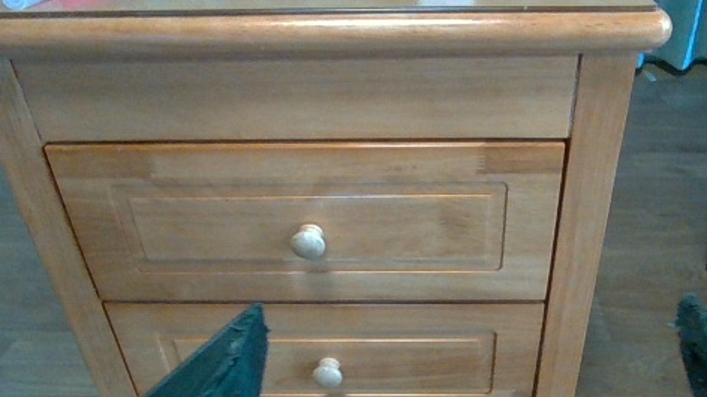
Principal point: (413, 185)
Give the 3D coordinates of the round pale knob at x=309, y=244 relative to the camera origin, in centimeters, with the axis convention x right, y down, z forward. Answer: -7.8, 4.4, 43.8
